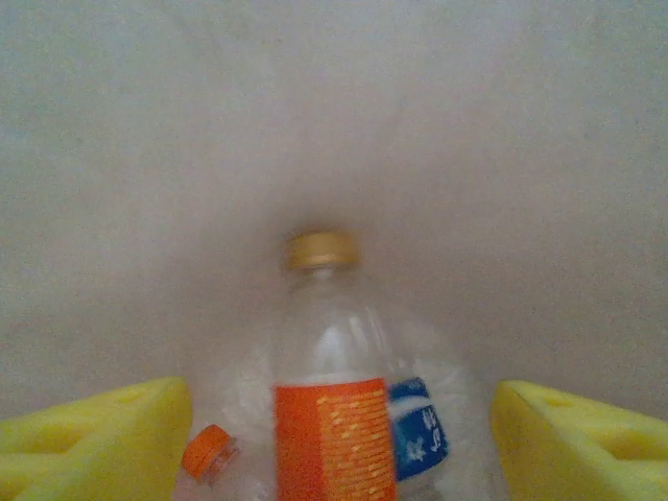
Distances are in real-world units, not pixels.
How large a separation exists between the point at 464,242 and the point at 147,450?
16.4 centimetres

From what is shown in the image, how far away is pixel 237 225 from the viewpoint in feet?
0.63

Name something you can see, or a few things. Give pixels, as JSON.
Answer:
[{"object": "orange label", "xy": [332, 432]}, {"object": "blue-labelled bottle", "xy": [420, 430]}, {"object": "orange cap", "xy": [207, 450]}]

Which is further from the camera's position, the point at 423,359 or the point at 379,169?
the point at 423,359

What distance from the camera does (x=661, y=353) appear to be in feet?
0.47

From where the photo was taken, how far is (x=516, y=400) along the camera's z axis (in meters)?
0.08

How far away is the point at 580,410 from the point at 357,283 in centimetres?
15.1

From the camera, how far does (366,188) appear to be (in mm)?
188

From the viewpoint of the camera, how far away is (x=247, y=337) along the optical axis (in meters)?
0.28

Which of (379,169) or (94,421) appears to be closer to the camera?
(94,421)

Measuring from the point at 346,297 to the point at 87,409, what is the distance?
14.6cm

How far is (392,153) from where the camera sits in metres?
0.17

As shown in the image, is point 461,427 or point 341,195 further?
point 461,427

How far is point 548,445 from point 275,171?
0.451 ft

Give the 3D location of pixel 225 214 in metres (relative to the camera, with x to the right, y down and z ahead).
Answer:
(-0.049, -0.016, 0.183)

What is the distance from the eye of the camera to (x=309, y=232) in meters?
0.22

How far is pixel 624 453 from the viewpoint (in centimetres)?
7.0

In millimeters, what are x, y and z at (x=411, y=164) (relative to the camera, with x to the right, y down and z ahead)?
(32, -36, 170)
